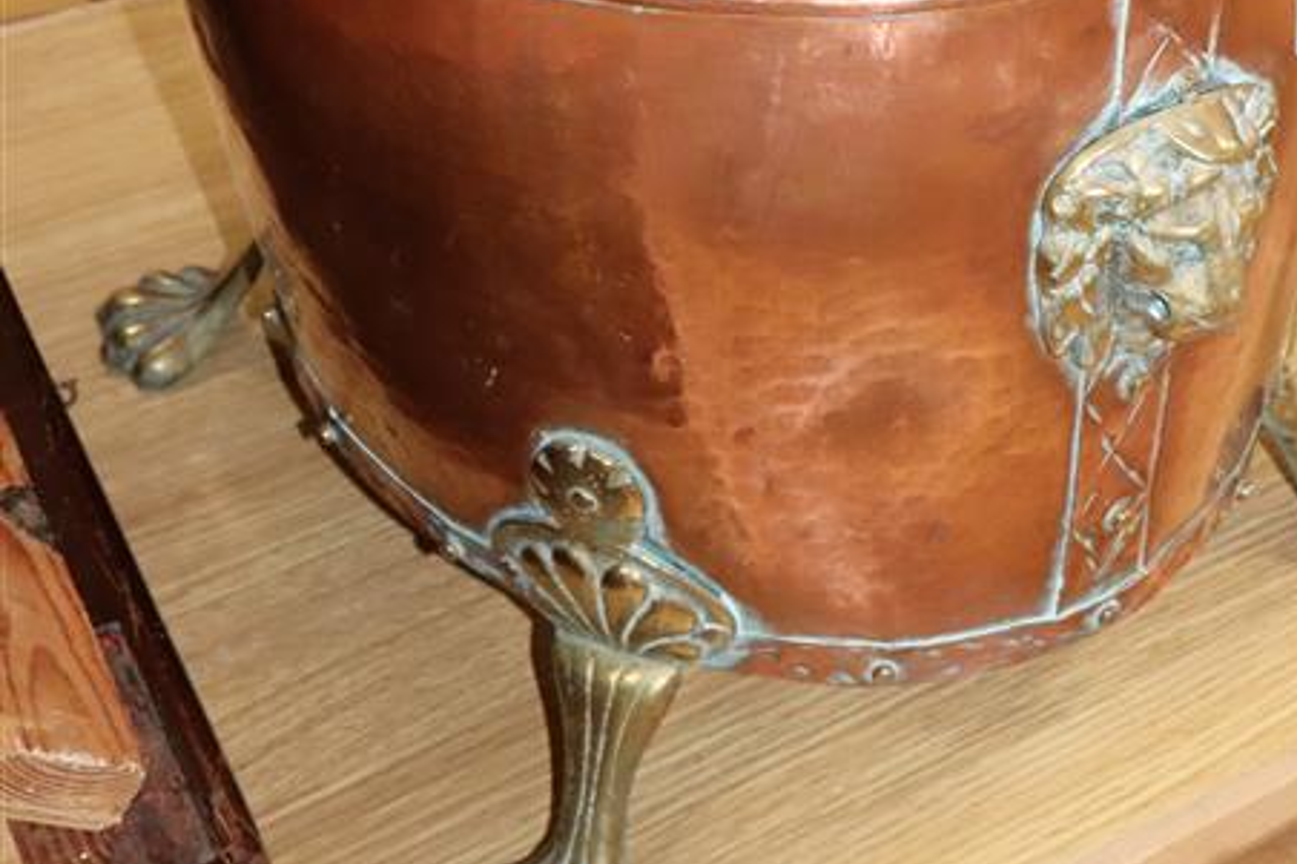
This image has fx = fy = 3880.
The real width of the tarnished brass ornament near (1154, 231) is roughly 6.5cm.
The real-world length of the tarnished brass ornament near (1154, 231) comes to approximately 10.1cm.
As the crow flies, the brass claw foot near (578, 862) to the copper log bin near (770, 285) is 23.6cm.
